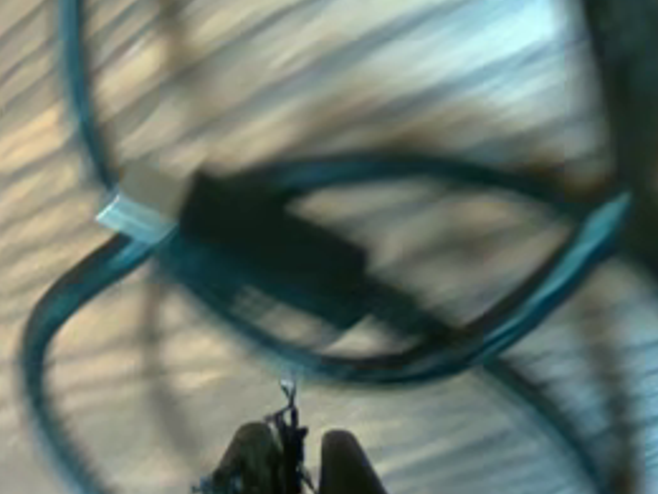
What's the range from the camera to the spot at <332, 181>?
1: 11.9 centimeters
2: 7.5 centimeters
1
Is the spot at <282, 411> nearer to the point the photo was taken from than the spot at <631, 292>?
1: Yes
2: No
2
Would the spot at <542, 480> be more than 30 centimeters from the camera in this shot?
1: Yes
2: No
2
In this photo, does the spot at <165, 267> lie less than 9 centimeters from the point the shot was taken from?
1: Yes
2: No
2
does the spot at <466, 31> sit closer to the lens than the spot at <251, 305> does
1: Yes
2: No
1
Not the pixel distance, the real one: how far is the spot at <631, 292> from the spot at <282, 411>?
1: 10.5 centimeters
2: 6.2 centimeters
2
